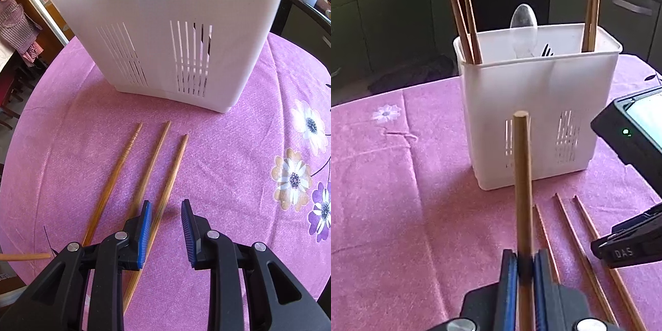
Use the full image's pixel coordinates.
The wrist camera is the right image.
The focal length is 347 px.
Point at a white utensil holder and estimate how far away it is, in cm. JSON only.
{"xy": [526, 88], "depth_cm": 28.6}
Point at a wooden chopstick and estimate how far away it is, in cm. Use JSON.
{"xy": [521, 168], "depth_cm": 11.3}
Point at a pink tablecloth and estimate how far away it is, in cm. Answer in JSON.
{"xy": [391, 235], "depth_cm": 33.3}
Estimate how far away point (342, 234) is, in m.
0.328
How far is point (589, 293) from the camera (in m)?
0.298
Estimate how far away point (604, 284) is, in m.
0.304
